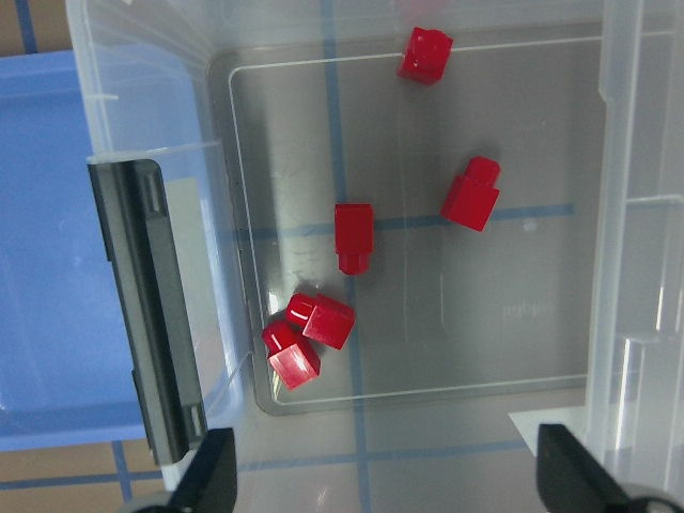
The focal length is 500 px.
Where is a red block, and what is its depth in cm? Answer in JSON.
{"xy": [326, 320], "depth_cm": 41.1}
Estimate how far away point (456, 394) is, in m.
0.470
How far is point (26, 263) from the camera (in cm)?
42.9
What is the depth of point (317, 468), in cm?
48.7
